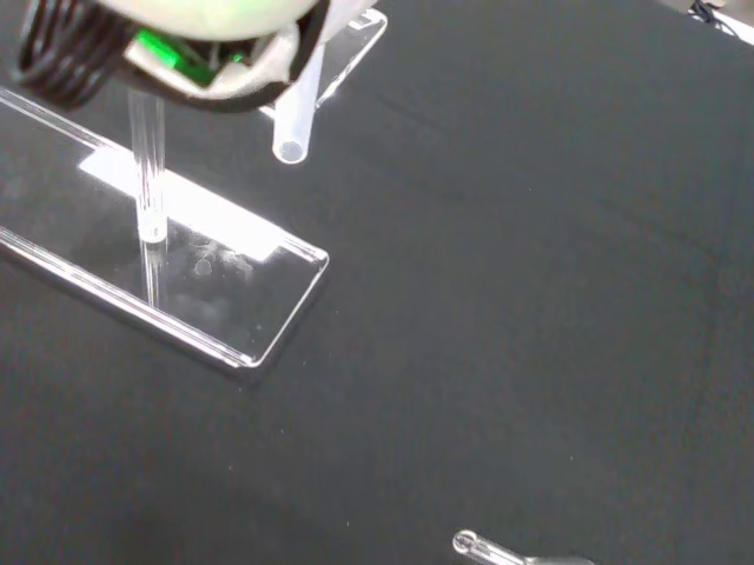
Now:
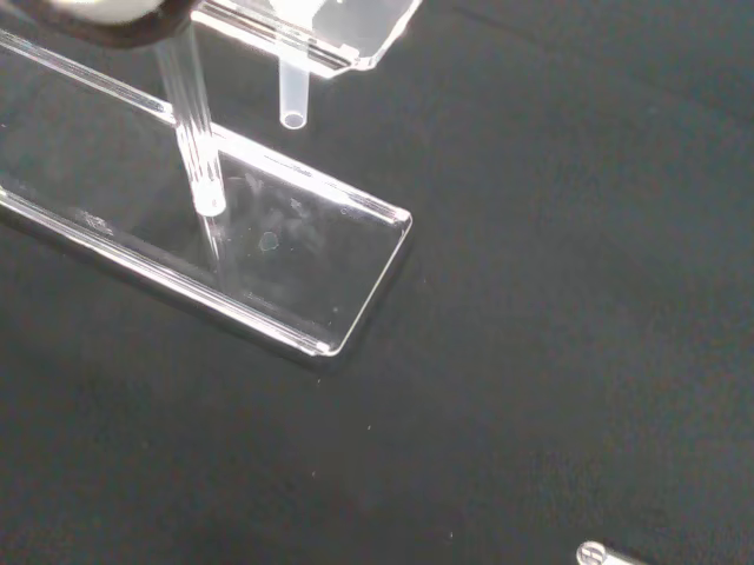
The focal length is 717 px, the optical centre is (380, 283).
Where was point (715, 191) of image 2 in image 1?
[580, 256]
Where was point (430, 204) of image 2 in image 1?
[346, 248]
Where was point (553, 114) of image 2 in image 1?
[452, 185]
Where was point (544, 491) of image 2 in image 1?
[429, 488]
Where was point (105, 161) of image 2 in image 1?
[58, 190]
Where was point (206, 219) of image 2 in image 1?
[146, 245]
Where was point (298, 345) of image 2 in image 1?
[223, 357]
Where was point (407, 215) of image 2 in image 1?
[324, 255]
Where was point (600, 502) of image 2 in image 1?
[475, 499]
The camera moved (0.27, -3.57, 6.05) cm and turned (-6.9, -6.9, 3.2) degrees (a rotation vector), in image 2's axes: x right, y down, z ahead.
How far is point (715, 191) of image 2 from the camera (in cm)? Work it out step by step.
Match in image 1: (580, 256)
Lens distortion: small
Without the rotation = (580, 256) rotated by (6.9, 6.9, -3.2) degrees = (676, 151)
Shift in y = 151 - 191 = -40 px
Pixels from centre = 151 - 283 = -132 px
Depth = (focal length * move down - pixels from centre * move ahead) / shift = (717 * (-3.57) - (-132) * 6.05) / (-40) = (-2559.69 - (-798.6)) / (-40) = -1761.09 / (-40) = 44.0 cm
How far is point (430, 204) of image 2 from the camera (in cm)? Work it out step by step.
Match in image 1: (346, 248)
Lens distortion: small
Without the rotation = (346, 248) rotated by (6.9, 6.9, -3.2) degrees = (428, 160)
Shift in y = 160 - 204 = -44 px
Pixels from centre = 160 - 283 = -123 px
Depth = (focal length * move down - pixels from centre * move ahead) / shift = (717 * (-3.57) - (-123) * 6.05) / (-44) = (-2559.69 - (-744.15)) / (-44) = -1815.54 / (-44) = 41.3 cm
